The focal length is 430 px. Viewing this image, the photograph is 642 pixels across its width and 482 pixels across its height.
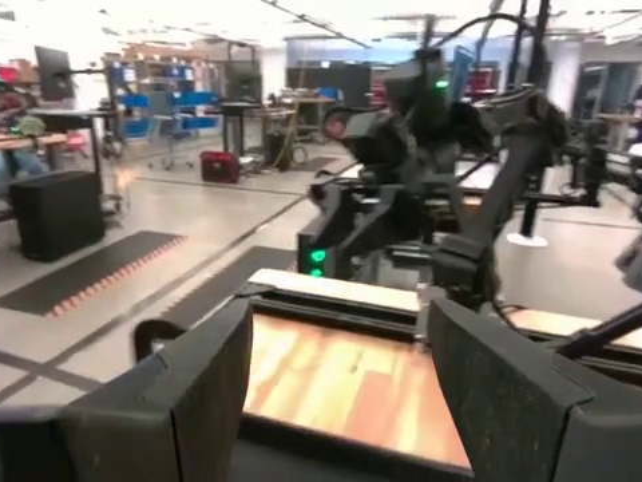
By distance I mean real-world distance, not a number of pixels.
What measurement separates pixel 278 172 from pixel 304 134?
0.578 m

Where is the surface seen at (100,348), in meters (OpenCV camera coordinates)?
(-1.044, 0.510, 2.004)

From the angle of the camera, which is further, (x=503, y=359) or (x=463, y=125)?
(x=463, y=125)

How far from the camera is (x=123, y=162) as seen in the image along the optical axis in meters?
5.455

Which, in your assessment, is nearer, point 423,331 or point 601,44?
point 423,331

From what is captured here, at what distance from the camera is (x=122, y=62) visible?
501.2 centimetres

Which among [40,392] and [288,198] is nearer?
[40,392]

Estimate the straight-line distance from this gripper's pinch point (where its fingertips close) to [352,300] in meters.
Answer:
0.661

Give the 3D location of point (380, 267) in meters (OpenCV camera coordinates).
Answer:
(0.350, 0.155, 2.587)

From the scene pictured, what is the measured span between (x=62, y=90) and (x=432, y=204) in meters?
4.036

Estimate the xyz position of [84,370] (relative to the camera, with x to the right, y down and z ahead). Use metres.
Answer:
(-1.037, 0.567, 1.850)

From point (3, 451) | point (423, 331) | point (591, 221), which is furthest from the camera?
point (591, 221)

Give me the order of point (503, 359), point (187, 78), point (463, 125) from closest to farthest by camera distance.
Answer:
point (503, 359), point (463, 125), point (187, 78)

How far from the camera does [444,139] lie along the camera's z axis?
18.72 inches

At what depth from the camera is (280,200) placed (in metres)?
4.506

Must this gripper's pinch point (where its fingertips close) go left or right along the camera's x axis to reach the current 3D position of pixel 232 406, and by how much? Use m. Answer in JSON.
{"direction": "left", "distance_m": 0.024}

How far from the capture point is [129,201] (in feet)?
14.314

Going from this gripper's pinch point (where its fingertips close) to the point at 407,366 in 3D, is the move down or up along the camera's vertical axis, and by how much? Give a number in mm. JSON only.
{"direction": "down", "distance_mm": 156}

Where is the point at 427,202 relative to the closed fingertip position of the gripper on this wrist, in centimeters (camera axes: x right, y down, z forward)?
(9.1, -5.5, 29.0)

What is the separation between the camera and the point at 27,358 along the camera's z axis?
1920mm

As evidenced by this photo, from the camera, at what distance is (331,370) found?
1.970 ft

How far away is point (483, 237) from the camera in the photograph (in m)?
0.609

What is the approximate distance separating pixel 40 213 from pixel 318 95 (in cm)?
343.7

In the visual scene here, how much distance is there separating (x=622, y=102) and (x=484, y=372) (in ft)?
18.635

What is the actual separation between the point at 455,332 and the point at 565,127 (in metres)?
0.695

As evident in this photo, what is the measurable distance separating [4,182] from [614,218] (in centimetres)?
511.2

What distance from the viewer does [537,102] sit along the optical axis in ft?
2.034
